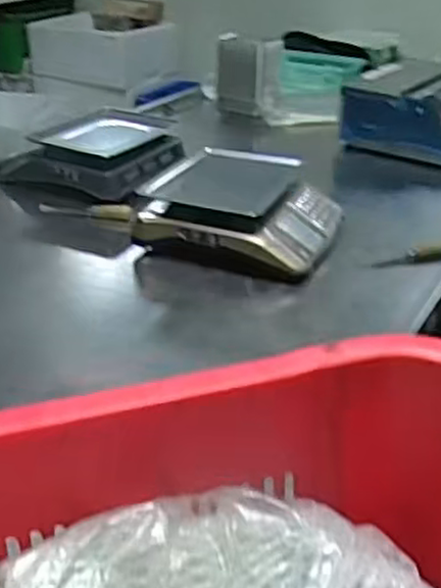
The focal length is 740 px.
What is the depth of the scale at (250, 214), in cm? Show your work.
Endpoints: (136, 189), (335, 238)
Real size ≈ 41.2 cm
Size in the image = √((335 − 136)² + (238 − 189)²) = 205 px
Depth = focal length × real size / size in the image = 740 × 41.2 / 205 = 148.7 cm
